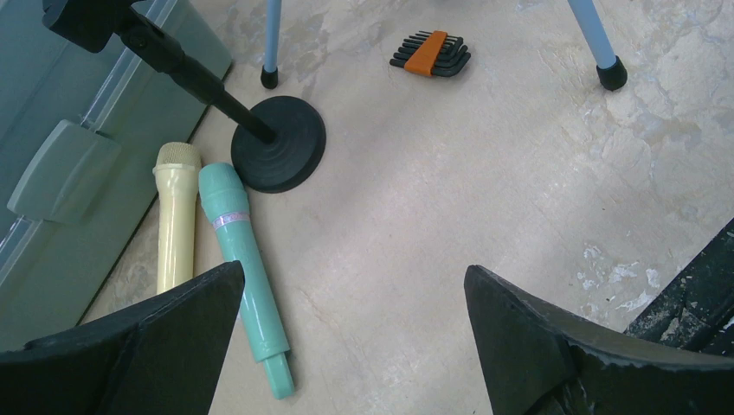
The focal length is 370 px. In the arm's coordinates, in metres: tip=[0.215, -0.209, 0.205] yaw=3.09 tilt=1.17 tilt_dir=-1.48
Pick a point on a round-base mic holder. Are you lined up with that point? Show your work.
Round-base mic holder: pixel (273, 164)
Where the gripper would land if it went straight down: (431, 301)
Error right in the image ≈ -0.153 m
Error up in the image ≈ 0.139 m
Image right, in the arm's axes = (cos(yaw), sin(yaw)) = (cos(3.09), sin(3.09)) = (-0.999, 0.052)
Image up, in the arm's axes = (-sin(yaw), cos(yaw)) = (-0.052, -0.999)
Move = error right × image right + error up × image up = -0.153 × (-0.999, 0.052) + 0.139 × (-0.052, -0.999) = (0.146, -0.147) m
Target = tip + move = (0.215, -0.209) + (0.146, -0.147) = (0.361, -0.356) m
Length of the move = √(0.146² + (-0.147)²) = 0.207 m
Lined up (within 0.02 m)? 0.207 ≥ 0.02, so no
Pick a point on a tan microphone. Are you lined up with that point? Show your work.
Tan microphone: pixel (177, 169)
Where the gripper would land if it went straight down: (431, 301)
Error right in the image ≈ -0.252 m
Error up in the image ≈ 0.135 m
Image right, in the arm's axes = (cos(yaw), sin(yaw)) = (cos(3.09), sin(3.09)) = (-0.999, 0.052)
Image up, in the arm's axes = (-sin(yaw), cos(yaw)) = (-0.052, -0.999)
Move = error right × image right + error up × image up = -0.252 × (-0.999, 0.052) + 0.135 × (-0.052, -0.999) = (0.245, -0.148) m
Target = tip + move = (0.215, -0.209) + (0.245, -0.148) = (0.460, -0.357) m
Length of the move = √(0.245² + (-0.148)²) = 0.286 m
Lined up (within 0.02 m)? 0.286 ≥ 0.02, so no
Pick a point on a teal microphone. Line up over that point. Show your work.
Teal microphone: pixel (225, 203)
Where the gripper would land if it went straight down: (431, 301)
Error right in the image ≈ -0.192 m
Error up in the image ≈ 0.094 m
Image right, in the arm's axes = (cos(yaw), sin(yaw)) = (cos(3.09), sin(3.09)) = (-0.999, 0.052)
Image up, in the arm's axes = (-sin(yaw), cos(yaw)) = (-0.052, -0.999)
Move = error right × image right + error up × image up = -0.192 × (-0.999, 0.052) + 0.094 × (-0.052, -0.999) = (0.187, -0.104) m
Target = tip + move = (0.215, -0.209) + (0.187, -0.104) = (0.402, -0.313) m
Length of the move = √(0.187² + (-0.104)²) = 0.214 m
Lined up before moving (within 0.02 m)? 0.214 ≥ 0.02, so no
